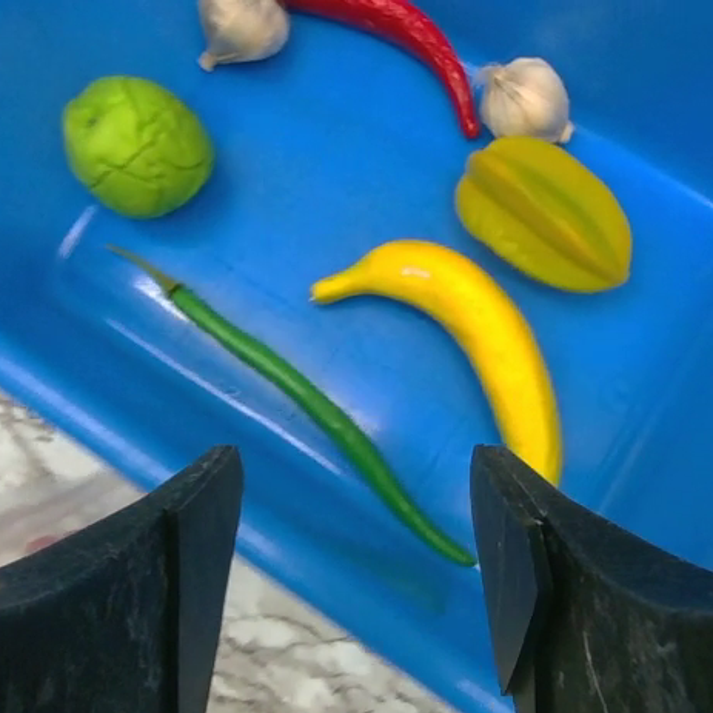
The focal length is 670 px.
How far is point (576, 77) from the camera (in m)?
0.355
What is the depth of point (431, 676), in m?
0.213
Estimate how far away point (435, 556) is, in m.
0.334
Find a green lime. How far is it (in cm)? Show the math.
Pixel: (140, 154)
Endpoints: (90, 190), (180, 100)
Size in pixels = √((180 - 90)² + (190 - 100)²) = 127 px
True size ≈ 6.2 cm
Distance = focal length · true size / size in pixels = 670 · 6.2 / 127 = 32.7 cm
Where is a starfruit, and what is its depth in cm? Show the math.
Pixel: (539, 208)
Endpoints: (470, 156), (627, 274)
Size in pixels = √((627 - 470)² + (274 - 156)²) = 196 px
True size ≈ 9.7 cm
Distance = focal length · true size / size in pixels = 670 · 9.7 / 196 = 33.2 cm
